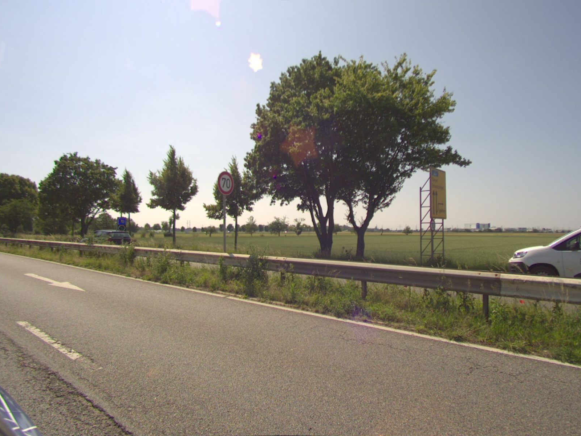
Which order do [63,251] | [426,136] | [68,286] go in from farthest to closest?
[426,136]
[63,251]
[68,286]

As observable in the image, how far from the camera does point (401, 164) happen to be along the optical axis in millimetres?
20167

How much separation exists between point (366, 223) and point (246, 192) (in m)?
10.7

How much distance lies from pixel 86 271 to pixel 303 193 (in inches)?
602

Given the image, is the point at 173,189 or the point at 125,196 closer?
the point at 173,189

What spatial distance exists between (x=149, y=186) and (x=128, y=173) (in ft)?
32.4

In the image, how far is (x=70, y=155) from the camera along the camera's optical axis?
5029cm

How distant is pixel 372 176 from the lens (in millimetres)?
21847

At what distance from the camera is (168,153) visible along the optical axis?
39.0 metres

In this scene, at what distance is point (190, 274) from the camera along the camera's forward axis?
30.5 feet

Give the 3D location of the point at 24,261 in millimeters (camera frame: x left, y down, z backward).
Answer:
(12167, 1911, -16504)

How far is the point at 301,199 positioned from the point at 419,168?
8.28 meters

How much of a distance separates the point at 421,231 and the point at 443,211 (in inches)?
68.9

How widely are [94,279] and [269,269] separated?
5.71 metres

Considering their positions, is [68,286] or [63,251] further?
[63,251]

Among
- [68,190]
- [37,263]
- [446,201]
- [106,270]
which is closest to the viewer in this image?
[106,270]

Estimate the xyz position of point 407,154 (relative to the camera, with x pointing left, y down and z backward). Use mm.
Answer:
(-6783, -3561, -21041)

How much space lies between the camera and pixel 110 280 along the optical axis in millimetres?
10087

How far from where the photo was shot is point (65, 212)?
53650 mm

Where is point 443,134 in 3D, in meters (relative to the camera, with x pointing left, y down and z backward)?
(-8.32, -4.37, -19.68)

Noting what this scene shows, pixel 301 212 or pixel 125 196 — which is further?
pixel 125 196

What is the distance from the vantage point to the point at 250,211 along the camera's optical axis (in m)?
33.8

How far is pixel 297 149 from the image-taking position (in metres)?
21.0
